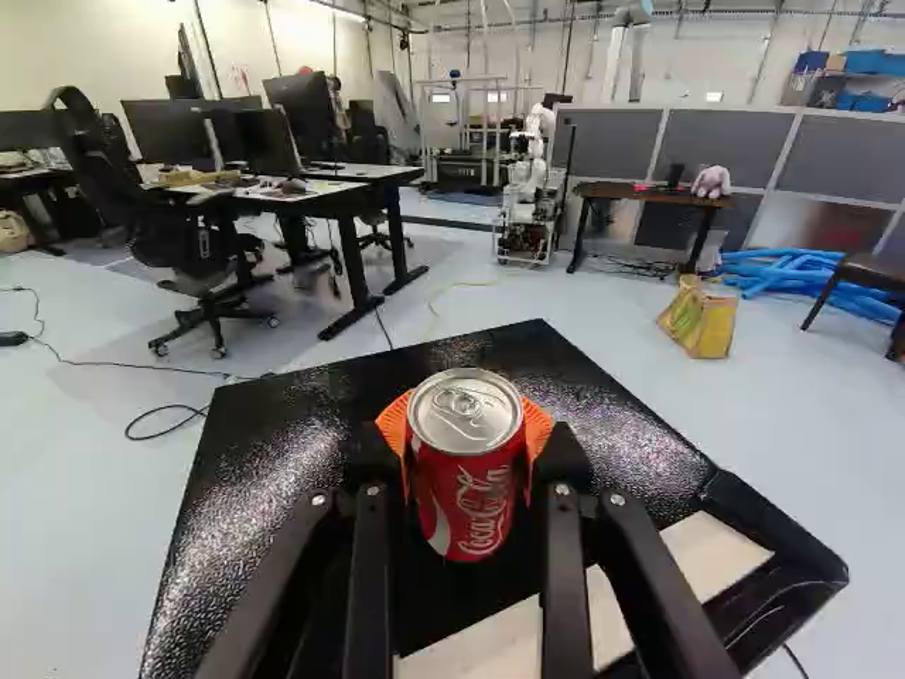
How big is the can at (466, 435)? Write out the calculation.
Actual size ≈ 11.2 cm
Endpoints: (466, 368), (466, 560)
Size in pixels = 560 - 368 = 192 px
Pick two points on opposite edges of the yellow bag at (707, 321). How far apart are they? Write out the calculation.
Actual size ≈ 37.5 cm
Endpoints: (670, 306), (733, 332)
Size in pixels = √((733 - 670)² + (332 - 306)²) = 68 px
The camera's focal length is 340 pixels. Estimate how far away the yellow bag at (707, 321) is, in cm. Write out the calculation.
Distance from the camera = focal length × actual size / size in pixels = 340 × 37.5 / 68 = 187.5 cm
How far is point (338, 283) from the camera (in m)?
2.67
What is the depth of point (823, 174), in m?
2.42
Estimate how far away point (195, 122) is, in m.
1.97
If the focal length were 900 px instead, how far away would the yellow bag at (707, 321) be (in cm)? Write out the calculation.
Distance from the camera = focal length × actual size / size in pixels = 900 × 37.5 / 68 = 496.3 cm
